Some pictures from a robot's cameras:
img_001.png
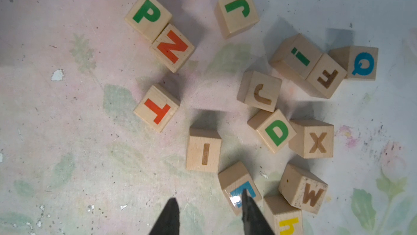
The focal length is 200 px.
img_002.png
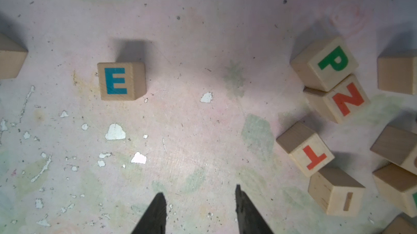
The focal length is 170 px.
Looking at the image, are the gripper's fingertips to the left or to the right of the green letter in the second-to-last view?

left

